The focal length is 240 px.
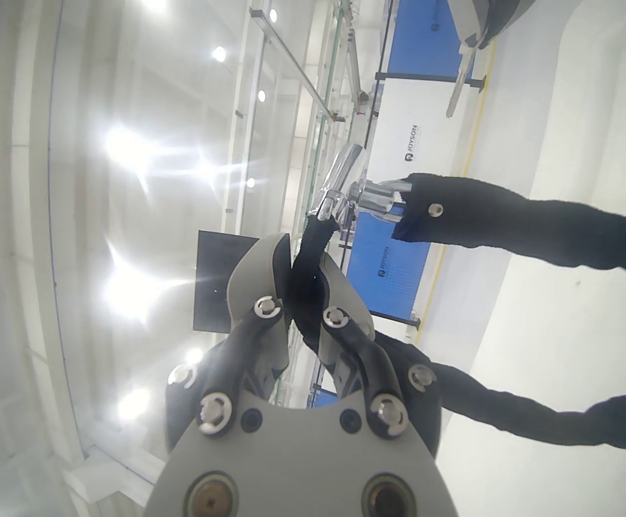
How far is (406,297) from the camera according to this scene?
3062mm

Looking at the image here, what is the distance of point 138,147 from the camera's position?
3417 millimetres

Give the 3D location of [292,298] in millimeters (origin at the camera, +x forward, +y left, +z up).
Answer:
(117, 5, -20)

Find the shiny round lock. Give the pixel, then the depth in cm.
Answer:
(373,195), 10.7 cm

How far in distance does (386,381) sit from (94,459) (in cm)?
549.2

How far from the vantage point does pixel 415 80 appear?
261.3 cm

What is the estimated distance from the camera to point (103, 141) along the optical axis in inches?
128.88

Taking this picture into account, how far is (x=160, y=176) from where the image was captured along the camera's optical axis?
145.81 inches

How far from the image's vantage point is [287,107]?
4.953 meters

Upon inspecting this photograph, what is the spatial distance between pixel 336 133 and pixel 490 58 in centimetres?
367.5

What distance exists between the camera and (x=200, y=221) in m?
4.299

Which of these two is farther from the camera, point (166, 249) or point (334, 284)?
point (166, 249)

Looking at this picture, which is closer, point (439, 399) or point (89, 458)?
point (439, 399)

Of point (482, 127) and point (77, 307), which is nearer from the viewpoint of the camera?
point (482, 127)

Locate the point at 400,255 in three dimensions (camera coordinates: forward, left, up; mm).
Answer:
(2977, -1242, 39)

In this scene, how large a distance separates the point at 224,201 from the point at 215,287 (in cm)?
188.8

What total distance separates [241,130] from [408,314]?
413.6 cm

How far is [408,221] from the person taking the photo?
0.367ft
